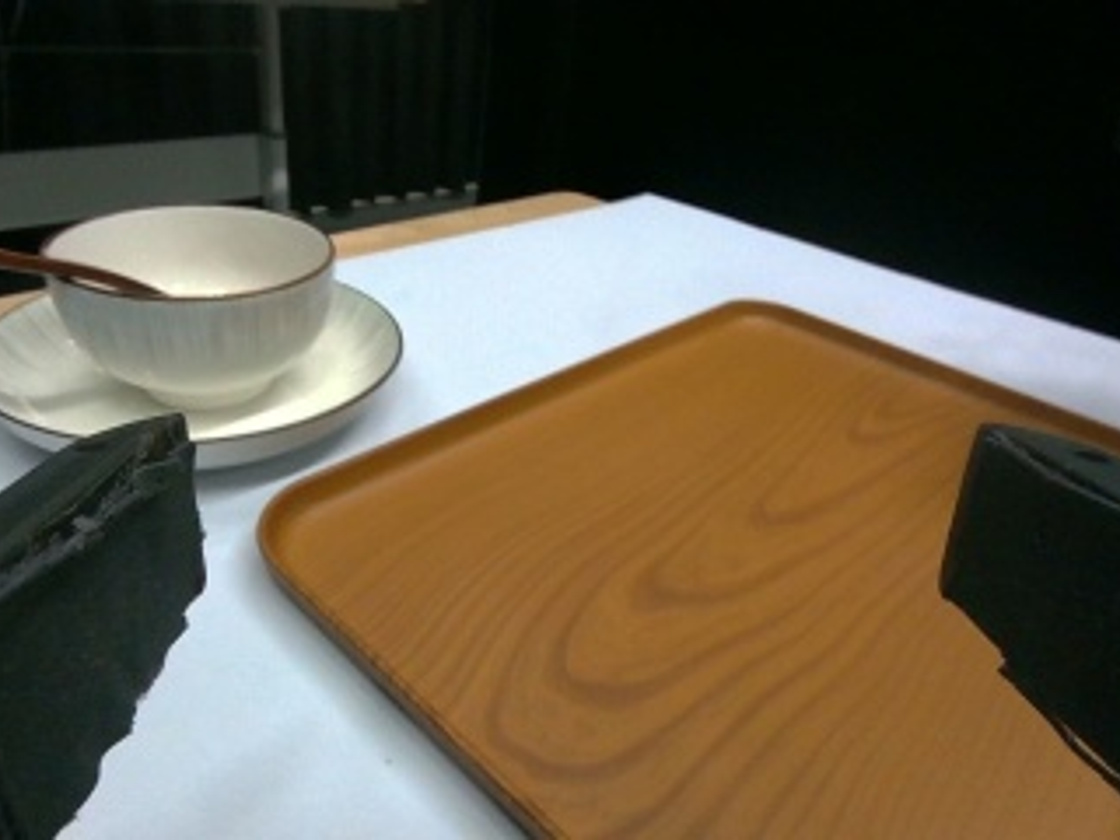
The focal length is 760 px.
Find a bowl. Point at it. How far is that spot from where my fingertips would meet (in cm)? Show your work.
Where the fingertips would meet: at (569, 464), depth ≈ 11.2 cm
Bowl: at (197, 344), depth ≈ 28.4 cm
Forward = object depth − fingertip depth = 28.4 − 11.2 = 17.2 cm
Right of the fingertips ≈ -12.3 cm
Down from the fingertips ≈ -3.5 cm
Distance = √(forward² + right² + down²) = √(17.2² + (-12.3)² + (-3.5)²) = 21.4 cm
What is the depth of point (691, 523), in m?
0.302
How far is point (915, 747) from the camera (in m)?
0.220
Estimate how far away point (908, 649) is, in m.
0.254
